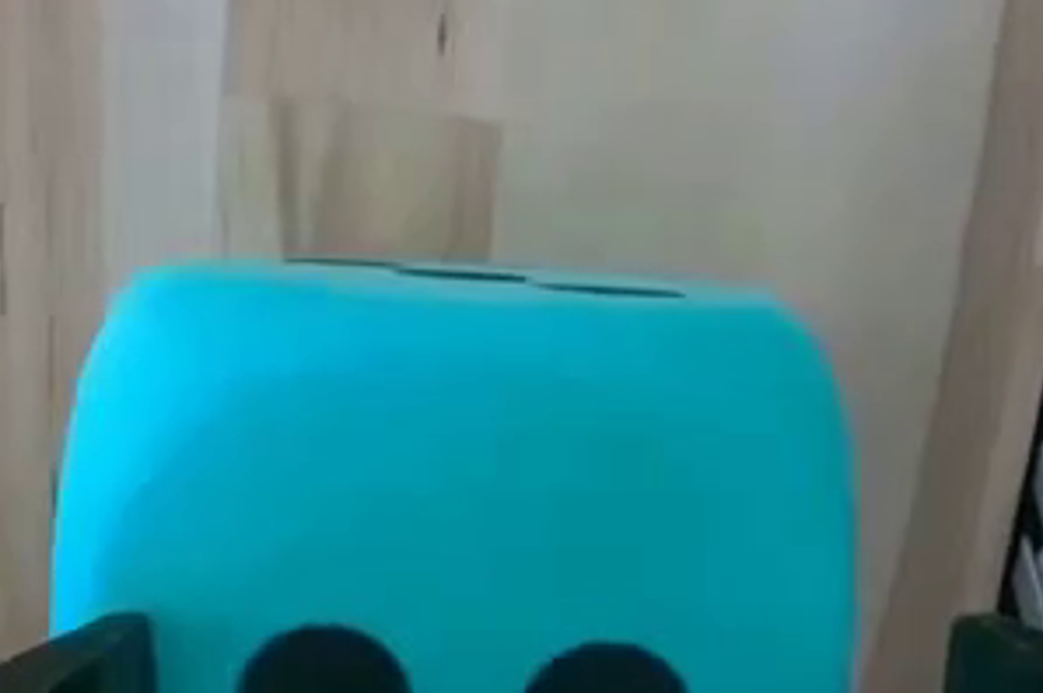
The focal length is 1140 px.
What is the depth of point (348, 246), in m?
0.176
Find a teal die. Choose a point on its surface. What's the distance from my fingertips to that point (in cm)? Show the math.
Where the fingertips would meet: pixel (556, 655), depth ≈ 11.0 cm
Teal die: pixel (460, 484), depth ≈ 10.2 cm
Forward = object depth − fingertip depth = 10.2 − 11.0 = -0.8 cm
Right of the fingertips ≈ -0.9 cm
Down from the fingertips ≈ -1.7 cm
Total distance = √(forward² + right² + down²) = √((-0.8)² + (-0.9)² + (-1.7)²) = 2.1 cm
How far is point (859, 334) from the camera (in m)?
0.185
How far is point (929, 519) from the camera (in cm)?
19.3
